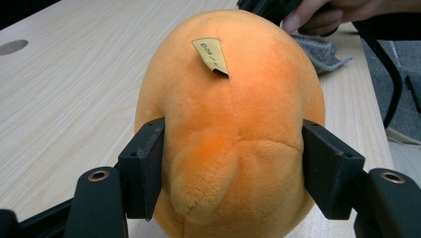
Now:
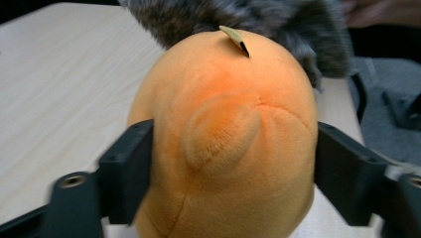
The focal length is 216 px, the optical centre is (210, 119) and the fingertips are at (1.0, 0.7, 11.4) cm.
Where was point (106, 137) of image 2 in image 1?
[132, 118]
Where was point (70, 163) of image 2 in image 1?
[101, 141]
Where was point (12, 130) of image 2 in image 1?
[47, 112]
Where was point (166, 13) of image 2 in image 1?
out of view
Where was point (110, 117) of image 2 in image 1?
[135, 99]
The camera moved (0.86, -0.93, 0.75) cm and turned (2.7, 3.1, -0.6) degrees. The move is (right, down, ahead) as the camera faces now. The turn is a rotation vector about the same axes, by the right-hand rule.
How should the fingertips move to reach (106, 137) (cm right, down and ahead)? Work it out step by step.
Same point in image 1: (132, 118)
Lens distortion: small
Without the rotation = (132, 118) rotated by (-2.7, -3.1, 0.6) degrees = (118, 127)
Shift in x = 118 - 106 = 12 px
Pixels from centre = 118 - 210 = -92 px
Depth = (focal length × move right - pixels from centre × move ahead) / shift = (216 × 0.86 - (-92) × 0.75) / 12 = (185.76 - (-69)) / 12 = 254.76 / 12 = 21.2 cm
Right of the camera = (x - centre x) × depth / focal length = (106 - 210) × 21.2 / 216 = -10.2 cm
Down from the camera = (y - centre y) × depth / focal length = (137 - 119) × 21.2 / 216 = 1.8 cm
Offset = (right, down, depth) - fingertips = (-10.2, 1.8, 21.2) - (1.0, 0.7, 11.4) = (-11.2, 1.1, 9.8) cm
Would the fingertips close on that exact spot? no
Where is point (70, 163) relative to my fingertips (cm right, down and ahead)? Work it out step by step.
Same point in image 1: (101, 141)
Lens distortion: small
Without the rotation = (101, 141) rotated by (-2.7, -3.1, 0.6) degrees = (85, 151)
Shift in x = 85 - 70 = 15 px
Pixels from centre = 85 - 210 = -125 px
Depth = (focal length × move right - pixels from centre × move ahead) / shift = (216 × 0.86 - (-125) × 0.75) / 15 = (185.76 - (-93.75)) / 15 = 279.51 / 15 = 18.6 cm
Right of the camera ≈ -12.2 cm
Down from the camera ≈ 3.8 cm
Offset = (right, down, depth) - fingertips = (-12.2, 3.8, 18.6) - (1.0, 0.7, 11.4) = (-13.2, 3.1, 7.2) cm
Would the fingertips close on that exact spot? no
